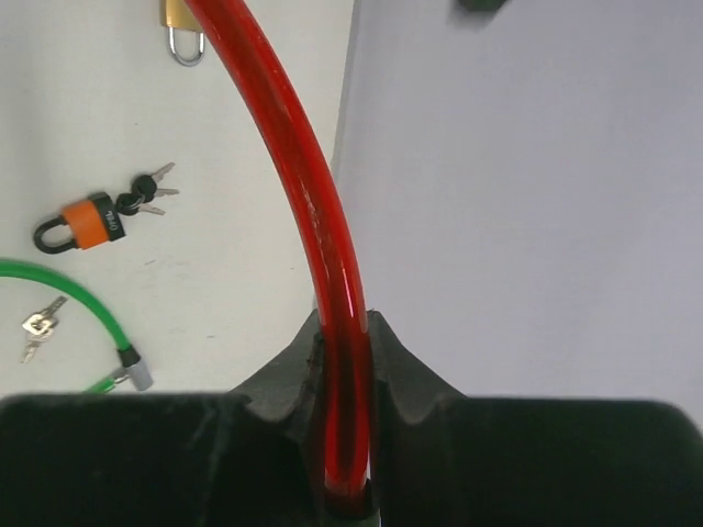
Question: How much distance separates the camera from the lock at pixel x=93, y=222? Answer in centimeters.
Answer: 40.0 centimeters

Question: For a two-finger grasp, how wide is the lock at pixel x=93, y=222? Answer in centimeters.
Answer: 4.1 centimeters

